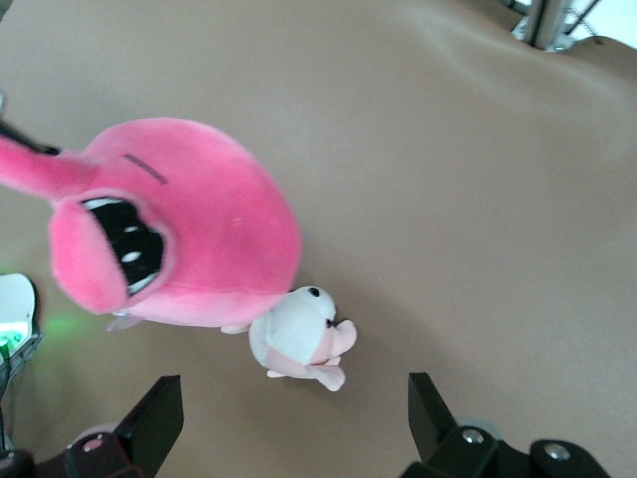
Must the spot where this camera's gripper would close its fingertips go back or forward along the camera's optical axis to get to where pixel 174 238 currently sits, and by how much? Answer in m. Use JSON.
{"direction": "forward", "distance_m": 0.035}

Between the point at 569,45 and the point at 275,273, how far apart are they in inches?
21.65

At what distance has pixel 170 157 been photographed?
0.749ft

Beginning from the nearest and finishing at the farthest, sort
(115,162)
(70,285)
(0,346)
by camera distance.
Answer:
(70,285), (115,162), (0,346)

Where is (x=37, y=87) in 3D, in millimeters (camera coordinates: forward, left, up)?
(925, 688, 372)

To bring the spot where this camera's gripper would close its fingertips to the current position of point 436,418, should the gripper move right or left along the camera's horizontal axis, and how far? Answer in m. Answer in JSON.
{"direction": "right", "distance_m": 0.045}

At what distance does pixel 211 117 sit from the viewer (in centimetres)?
72.9

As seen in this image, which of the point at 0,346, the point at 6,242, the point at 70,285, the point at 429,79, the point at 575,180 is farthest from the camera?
the point at 6,242

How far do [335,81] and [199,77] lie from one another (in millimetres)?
290

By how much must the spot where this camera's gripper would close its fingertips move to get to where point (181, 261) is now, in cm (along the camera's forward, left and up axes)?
(3.6, 6.2, 4.9)

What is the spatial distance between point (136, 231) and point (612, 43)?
24.88 inches

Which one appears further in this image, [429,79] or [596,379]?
[429,79]

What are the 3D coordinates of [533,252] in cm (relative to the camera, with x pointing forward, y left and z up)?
(51.0, -28.4, -1.6)

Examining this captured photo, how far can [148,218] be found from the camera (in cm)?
19.0

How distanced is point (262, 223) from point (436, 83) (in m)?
0.469

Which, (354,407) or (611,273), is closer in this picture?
(611,273)

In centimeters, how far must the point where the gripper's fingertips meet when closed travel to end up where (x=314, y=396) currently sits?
45.2

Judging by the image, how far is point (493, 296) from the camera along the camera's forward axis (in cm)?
51.9

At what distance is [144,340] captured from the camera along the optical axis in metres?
0.699

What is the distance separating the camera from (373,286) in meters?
0.576

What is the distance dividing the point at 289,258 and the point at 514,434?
0.422 metres

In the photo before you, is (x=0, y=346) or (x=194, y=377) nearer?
(x=194, y=377)

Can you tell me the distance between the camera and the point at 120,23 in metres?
0.861

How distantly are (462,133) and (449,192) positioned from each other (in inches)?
3.56

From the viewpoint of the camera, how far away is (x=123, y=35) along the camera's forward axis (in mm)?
853

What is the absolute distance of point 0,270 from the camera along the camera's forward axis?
86.2cm

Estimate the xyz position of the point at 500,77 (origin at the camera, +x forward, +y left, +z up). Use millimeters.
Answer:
(559, -262, 239)
